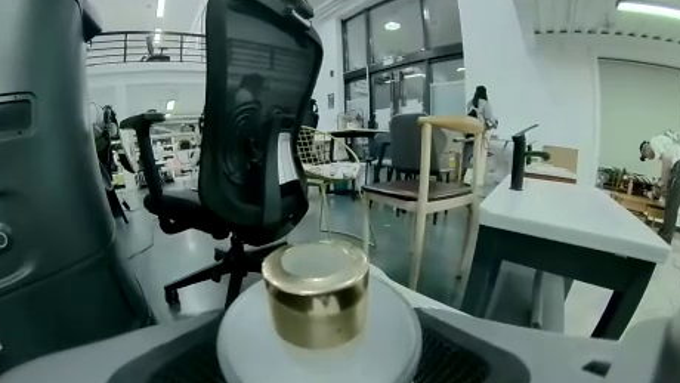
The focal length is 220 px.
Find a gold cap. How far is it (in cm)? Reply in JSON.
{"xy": [317, 281], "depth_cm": 5.0}
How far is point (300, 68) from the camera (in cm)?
68.4
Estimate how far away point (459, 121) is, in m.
0.63
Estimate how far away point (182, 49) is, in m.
3.90
